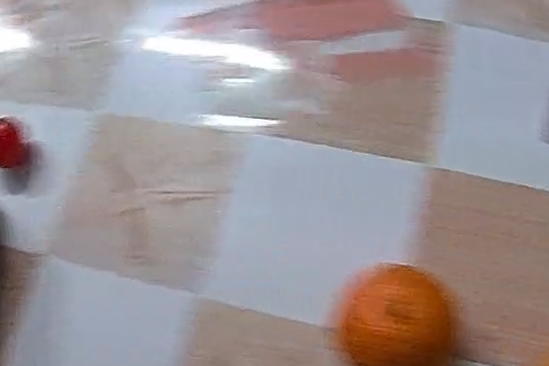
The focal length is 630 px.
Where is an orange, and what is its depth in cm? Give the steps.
Position in the image: (393, 325)
Edge pixels: (338, 327), (454, 327)
Size in pixels = 454 - 338 = 116 px
Real size ≈ 3.3 cm
Distance = focal length * real size / size in pixels = 630 * 3.3 / 116 = 17.9 cm
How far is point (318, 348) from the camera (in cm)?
19.7
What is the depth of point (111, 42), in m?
0.26
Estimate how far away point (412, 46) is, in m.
0.22
